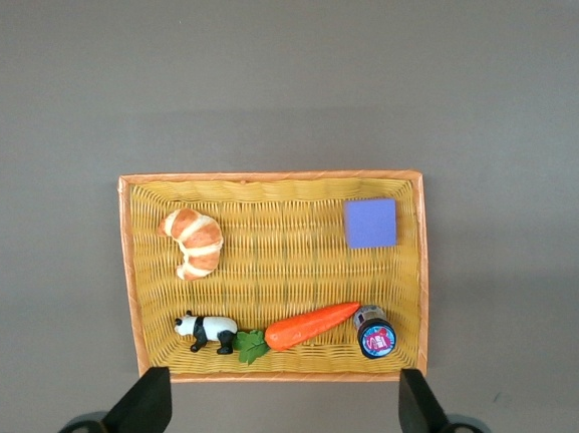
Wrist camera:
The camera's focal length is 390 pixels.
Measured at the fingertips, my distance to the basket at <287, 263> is 41.1 cm.
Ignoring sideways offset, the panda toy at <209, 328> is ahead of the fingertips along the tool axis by 38.2 cm.
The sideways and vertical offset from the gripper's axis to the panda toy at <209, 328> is 13.3 cm to the left and 9.0 cm down.
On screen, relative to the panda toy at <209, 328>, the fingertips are lower.
